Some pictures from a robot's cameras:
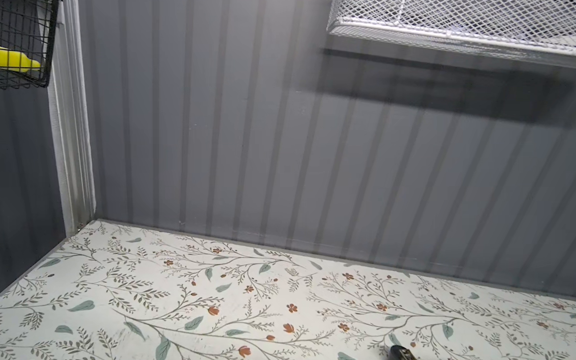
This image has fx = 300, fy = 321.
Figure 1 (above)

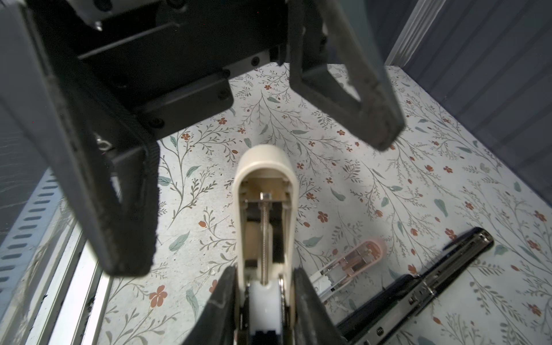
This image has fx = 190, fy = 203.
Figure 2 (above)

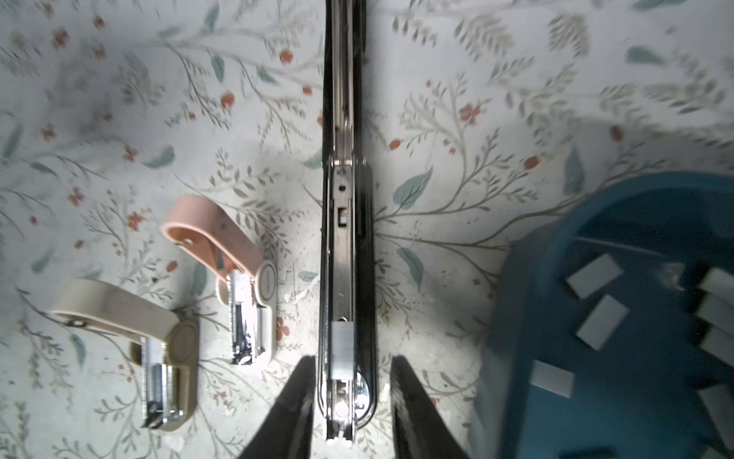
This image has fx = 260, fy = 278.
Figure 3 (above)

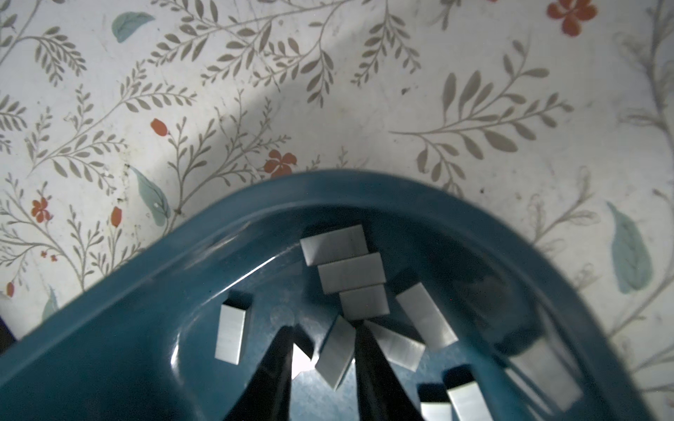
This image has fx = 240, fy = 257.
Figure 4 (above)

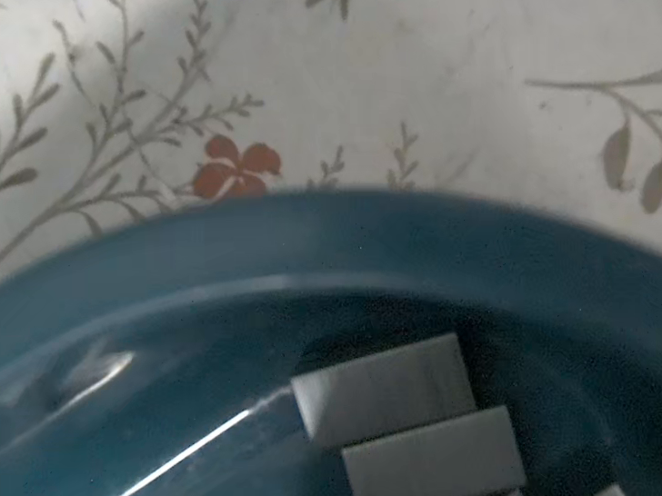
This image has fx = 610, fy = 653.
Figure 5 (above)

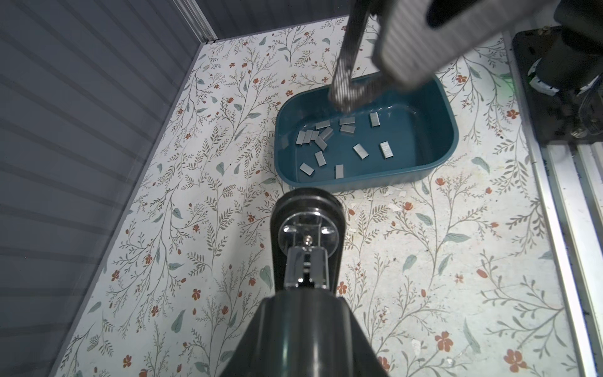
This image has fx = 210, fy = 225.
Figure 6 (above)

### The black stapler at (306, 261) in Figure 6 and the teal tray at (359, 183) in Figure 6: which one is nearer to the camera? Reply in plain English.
Pretty sure it's the black stapler.

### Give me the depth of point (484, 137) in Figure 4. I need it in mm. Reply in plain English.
Depth: 98 mm.

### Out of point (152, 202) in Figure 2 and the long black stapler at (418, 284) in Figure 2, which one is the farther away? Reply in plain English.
The long black stapler at (418, 284) in Figure 2 is more distant.

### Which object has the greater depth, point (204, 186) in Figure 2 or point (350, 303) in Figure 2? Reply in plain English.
Point (204, 186) in Figure 2 is further.

